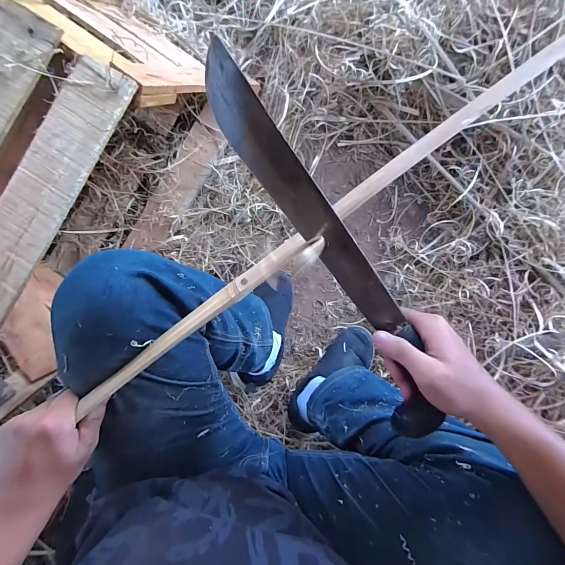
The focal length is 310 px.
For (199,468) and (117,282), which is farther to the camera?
(199,468)

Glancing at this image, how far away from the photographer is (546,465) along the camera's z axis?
0.249 metres

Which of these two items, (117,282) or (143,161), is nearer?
(117,282)

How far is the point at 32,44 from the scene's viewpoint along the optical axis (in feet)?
1.227

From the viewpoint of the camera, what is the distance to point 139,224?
666mm

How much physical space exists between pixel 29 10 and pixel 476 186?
0.782m

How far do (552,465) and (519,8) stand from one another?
2.556 feet

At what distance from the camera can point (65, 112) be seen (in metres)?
0.372

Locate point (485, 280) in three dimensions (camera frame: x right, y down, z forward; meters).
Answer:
(0.421, -0.005, 0.648)

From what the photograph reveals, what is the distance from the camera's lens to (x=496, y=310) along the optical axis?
0.626 meters

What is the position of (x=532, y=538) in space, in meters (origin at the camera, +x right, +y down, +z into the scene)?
(0.229, 0.234, 0.286)

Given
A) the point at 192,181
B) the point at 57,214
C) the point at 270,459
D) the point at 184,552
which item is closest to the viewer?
the point at 184,552

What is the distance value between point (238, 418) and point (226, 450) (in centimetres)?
4.6

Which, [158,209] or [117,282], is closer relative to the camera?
[117,282]

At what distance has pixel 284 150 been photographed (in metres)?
0.240

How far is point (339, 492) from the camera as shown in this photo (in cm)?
39.8

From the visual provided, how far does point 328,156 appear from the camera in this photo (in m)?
0.745

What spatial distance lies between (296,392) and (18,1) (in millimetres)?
723

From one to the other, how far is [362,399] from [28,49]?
0.670 metres

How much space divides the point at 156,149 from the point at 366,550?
744 mm

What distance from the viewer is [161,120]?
25.80 inches

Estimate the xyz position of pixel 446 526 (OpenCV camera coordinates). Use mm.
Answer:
(166, 247, 316)

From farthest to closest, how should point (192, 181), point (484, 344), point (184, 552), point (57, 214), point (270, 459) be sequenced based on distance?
point (192, 181) > point (484, 344) > point (270, 459) > point (57, 214) > point (184, 552)
